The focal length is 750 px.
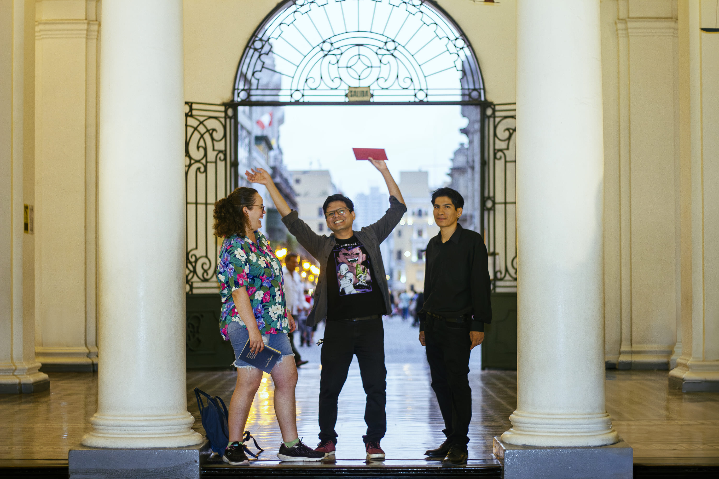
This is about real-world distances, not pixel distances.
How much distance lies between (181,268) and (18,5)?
528 centimetres

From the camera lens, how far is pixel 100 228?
16.6 ft

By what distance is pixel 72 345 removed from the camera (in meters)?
10.6

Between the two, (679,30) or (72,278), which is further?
(72,278)

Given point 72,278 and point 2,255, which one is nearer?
point 2,255

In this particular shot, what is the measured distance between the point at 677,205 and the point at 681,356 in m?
2.58

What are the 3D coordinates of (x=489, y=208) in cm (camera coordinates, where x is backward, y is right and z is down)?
(-1110, 194, -46)

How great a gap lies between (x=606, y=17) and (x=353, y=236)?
23.6 ft

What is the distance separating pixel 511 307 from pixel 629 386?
8.32ft

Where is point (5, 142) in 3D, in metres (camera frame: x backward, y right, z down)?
(-8.46, -4.02, -1.11)

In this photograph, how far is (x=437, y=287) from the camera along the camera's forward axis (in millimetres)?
5340

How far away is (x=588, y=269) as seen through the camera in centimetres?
493

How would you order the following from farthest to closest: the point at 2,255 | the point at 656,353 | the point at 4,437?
the point at 656,353 → the point at 2,255 → the point at 4,437

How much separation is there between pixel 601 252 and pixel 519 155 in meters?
0.85

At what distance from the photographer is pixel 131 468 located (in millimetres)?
4758

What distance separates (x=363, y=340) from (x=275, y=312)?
25.9 inches

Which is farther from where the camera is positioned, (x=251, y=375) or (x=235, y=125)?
(x=235, y=125)

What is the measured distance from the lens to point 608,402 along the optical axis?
753 cm

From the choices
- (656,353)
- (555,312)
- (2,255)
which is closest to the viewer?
(555,312)

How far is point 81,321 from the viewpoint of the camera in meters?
10.6

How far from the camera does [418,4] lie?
37.4 feet

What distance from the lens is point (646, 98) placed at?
10570 millimetres

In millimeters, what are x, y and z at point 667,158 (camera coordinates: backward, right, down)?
(-10492, 4329, -1142)
